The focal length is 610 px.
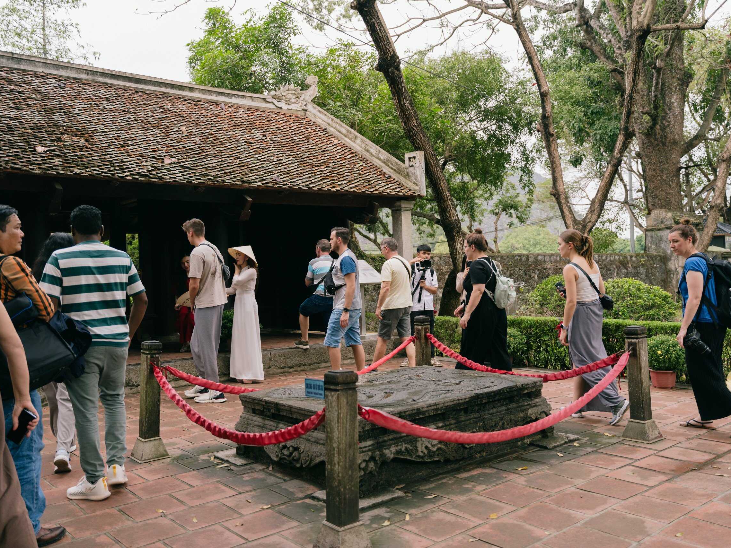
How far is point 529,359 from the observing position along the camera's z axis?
30.4ft

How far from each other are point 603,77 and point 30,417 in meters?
20.4

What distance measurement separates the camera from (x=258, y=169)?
10582 millimetres

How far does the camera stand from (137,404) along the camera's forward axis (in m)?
7.13

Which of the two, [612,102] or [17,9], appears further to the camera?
[17,9]

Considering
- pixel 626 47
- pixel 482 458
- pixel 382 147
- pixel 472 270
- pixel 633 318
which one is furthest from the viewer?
pixel 382 147

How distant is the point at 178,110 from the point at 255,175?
3.14 m

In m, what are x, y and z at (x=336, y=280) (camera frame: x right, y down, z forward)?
(-0.36, 0.08, 7.50)

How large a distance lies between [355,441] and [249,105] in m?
11.8

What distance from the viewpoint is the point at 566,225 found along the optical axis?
12465 mm

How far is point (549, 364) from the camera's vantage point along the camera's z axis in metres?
8.99

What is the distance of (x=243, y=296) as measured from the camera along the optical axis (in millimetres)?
7639

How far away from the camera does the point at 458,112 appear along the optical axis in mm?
21396

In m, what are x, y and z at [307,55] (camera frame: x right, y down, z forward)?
(-1.97, -7.40, 20.57)

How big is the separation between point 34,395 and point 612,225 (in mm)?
30859

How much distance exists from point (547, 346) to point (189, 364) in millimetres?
5217

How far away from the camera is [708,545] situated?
10.2 ft

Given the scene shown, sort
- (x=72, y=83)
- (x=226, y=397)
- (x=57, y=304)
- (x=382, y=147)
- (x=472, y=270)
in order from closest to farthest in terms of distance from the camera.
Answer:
(x=57, y=304), (x=472, y=270), (x=226, y=397), (x=72, y=83), (x=382, y=147)

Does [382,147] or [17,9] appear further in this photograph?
[17,9]

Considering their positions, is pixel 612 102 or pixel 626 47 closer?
pixel 626 47

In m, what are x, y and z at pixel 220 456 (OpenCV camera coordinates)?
(-1.15, 1.44, 4.81)

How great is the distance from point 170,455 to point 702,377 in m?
4.42

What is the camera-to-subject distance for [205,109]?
41.9 ft
